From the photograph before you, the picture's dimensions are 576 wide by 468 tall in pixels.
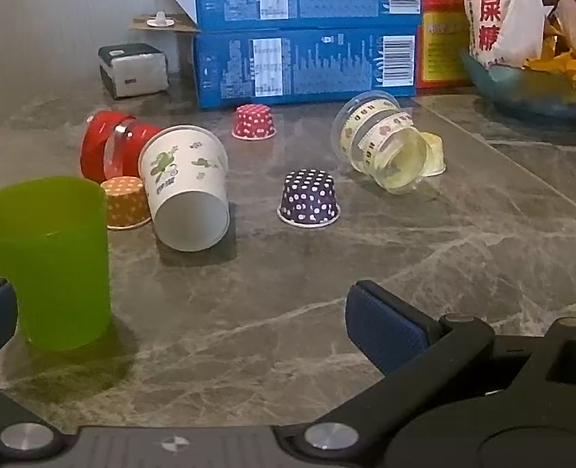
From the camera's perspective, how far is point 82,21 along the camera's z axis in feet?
2.567

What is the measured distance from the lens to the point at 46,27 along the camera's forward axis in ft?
2.526

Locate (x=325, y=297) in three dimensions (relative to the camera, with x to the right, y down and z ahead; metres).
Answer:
(0.024, 0.039, 0.317)

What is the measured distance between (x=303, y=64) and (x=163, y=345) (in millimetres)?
478

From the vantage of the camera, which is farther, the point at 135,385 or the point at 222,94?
the point at 222,94

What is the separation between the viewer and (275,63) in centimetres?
64.4

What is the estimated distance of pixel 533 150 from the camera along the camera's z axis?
518mm

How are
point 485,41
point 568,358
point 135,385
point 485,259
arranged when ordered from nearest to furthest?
point 568,358, point 135,385, point 485,259, point 485,41

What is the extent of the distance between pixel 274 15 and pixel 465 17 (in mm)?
301

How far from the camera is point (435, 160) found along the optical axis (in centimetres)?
46.4

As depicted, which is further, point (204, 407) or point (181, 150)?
point (181, 150)

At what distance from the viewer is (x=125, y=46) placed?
79.8cm

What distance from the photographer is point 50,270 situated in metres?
0.232

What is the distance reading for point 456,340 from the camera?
9.0 centimetres

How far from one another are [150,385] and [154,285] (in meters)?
0.089

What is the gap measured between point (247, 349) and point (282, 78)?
0.463m

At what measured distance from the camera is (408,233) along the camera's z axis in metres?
0.381

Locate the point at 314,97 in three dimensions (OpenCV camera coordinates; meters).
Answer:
(0.039, -0.180, 0.678)

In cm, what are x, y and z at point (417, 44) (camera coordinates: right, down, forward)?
(18.7, -25.3, 67.0)

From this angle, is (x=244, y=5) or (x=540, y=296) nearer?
(x=540, y=296)

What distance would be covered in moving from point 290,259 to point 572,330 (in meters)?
0.272

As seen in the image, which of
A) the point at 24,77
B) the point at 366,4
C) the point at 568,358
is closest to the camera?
the point at 568,358

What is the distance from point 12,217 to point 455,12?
0.660 metres
